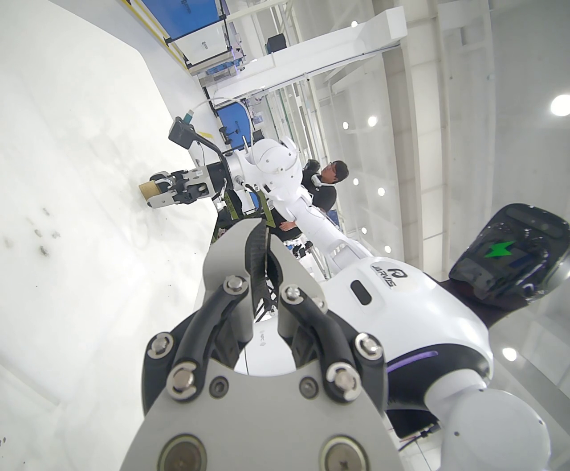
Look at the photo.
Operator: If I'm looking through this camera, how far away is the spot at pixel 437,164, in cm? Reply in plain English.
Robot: From the viewpoint of this photo, the spot at pixel 437,164 is 333.3 centimeters away.
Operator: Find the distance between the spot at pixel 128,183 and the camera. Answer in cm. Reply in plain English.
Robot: The range from the camera to the spot at pixel 128,183 is 38.1 centimeters.
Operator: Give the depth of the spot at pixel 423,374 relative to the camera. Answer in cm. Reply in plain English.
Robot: In this image, the depth of the spot at pixel 423,374 is roughly 31.4 centimeters.
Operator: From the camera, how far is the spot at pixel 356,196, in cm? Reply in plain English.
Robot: The distance between the lens and the spot at pixel 356,196 is 558.1 centimeters.
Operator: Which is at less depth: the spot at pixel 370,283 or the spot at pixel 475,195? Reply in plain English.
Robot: From the camera's viewpoint, the closer of the spot at pixel 370,283 and the spot at pixel 475,195 is the spot at pixel 370,283.
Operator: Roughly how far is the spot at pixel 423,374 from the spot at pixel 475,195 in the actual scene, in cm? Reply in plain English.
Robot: A string stretched from the spot at pixel 423,374 to the spot at pixel 475,195 would measure 400.3 centimeters.
